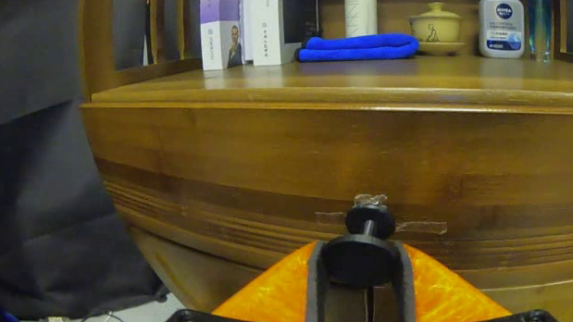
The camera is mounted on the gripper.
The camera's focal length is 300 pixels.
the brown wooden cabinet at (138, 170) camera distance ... 0.24m.
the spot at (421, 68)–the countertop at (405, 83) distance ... 0.09m.
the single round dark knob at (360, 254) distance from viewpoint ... 0.13m.
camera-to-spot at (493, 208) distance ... 0.13m.
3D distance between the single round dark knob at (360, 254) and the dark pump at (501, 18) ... 0.37m.
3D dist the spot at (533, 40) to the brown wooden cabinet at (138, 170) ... 0.49m.
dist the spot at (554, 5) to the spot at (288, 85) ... 0.48m.
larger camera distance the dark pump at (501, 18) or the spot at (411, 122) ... The dark pump at (501, 18).
